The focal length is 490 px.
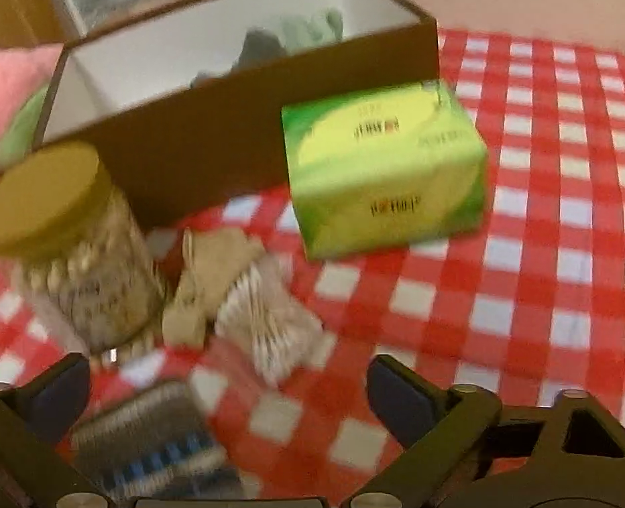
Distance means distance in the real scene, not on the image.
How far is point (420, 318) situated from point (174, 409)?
6.60 inches

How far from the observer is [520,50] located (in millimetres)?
538

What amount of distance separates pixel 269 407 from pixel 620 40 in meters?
0.58

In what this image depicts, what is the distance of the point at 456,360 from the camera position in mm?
303

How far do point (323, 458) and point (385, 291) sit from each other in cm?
12.4

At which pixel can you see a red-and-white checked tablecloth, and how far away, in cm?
(565, 194), 37.6 cm

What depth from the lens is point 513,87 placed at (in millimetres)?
487

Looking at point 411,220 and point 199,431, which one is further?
point 411,220

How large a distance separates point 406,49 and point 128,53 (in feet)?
1.13

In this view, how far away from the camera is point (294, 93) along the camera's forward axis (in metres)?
0.38

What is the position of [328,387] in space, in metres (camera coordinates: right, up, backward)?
(0.012, -0.083, -0.309)

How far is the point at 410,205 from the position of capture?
332 millimetres

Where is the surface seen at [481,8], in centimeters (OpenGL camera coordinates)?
(22.8, 30.7, -56.3)

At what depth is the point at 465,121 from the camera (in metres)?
0.32

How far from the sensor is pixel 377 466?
26.7 cm

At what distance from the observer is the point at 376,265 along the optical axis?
0.36 metres

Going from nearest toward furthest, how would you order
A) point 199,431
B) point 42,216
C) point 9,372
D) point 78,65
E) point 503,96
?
1. point 42,216
2. point 199,431
3. point 9,372
4. point 503,96
5. point 78,65

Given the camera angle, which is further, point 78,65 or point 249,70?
point 78,65
